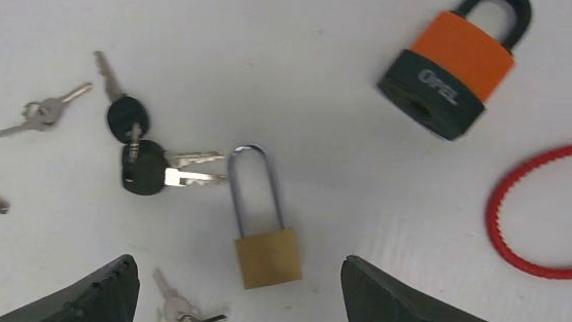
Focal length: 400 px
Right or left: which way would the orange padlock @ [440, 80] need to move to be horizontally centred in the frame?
Left.
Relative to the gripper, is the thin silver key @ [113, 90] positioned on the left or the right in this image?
Left.
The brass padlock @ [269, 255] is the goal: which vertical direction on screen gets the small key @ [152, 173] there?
Down.
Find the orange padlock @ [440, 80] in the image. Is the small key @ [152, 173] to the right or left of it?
Left.
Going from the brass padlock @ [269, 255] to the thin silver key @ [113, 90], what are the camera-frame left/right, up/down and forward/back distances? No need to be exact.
8 centimeters to the left, then 9 centimeters up, then 2 centimeters forward.
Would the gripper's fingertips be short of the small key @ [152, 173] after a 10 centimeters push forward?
No.
